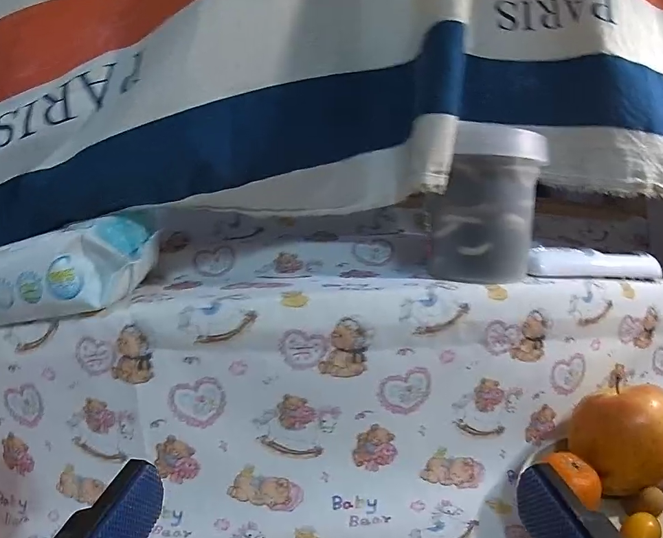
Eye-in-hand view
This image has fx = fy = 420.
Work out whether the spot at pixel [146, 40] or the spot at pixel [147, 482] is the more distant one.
The spot at pixel [146, 40] is the farther one.
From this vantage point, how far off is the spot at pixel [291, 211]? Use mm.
I'd say 324 millimetres.
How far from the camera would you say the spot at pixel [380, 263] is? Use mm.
I'd say 346 millimetres.
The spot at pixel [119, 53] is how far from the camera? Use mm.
Somewhere near 243 millimetres.
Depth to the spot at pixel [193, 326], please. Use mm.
Close to 238 millimetres.
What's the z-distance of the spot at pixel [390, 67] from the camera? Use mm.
The spot at pixel [390, 67] sits about 290 millimetres away.
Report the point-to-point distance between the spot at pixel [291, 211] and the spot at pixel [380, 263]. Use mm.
Looks like 84 millimetres.
